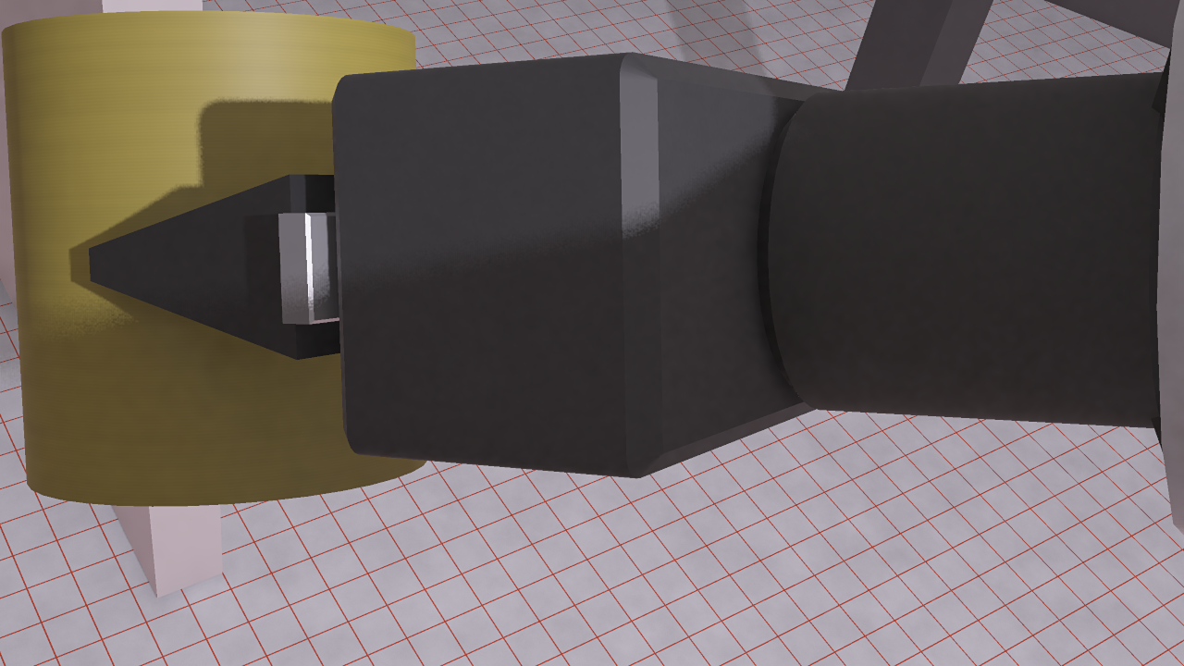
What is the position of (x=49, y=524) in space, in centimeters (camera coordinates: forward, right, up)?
(149.9, -57.7, -20.3)

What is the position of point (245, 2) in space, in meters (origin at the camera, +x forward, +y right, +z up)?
(2.241, -0.551, 0.526)

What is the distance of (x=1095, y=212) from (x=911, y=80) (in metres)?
1.42

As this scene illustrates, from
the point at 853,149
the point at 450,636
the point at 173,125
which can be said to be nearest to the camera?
the point at 853,149

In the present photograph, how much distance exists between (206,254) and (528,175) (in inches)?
2.46

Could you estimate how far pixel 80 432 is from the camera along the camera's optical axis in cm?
25.0

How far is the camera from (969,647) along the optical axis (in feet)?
5.18

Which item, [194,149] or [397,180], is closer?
[397,180]

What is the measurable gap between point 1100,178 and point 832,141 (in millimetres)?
39

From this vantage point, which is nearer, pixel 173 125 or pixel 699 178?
pixel 699 178

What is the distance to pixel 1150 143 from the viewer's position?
18.6 cm

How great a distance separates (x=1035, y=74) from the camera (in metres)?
2.48

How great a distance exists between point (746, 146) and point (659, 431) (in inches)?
1.90

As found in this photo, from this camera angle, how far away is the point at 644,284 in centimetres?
18.3

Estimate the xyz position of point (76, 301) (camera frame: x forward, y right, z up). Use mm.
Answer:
(248, -91, 6)

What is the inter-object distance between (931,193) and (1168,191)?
0.04m

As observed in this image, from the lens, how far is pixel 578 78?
183 millimetres

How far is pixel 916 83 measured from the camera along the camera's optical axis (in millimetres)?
1550

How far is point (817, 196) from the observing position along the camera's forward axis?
20.5 cm

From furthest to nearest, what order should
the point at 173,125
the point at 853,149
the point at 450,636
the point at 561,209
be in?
the point at 450,636
the point at 173,125
the point at 853,149
the point at 561,209

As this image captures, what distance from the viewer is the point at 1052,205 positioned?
18.9 centimetres

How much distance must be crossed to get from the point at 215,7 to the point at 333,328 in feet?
7.01
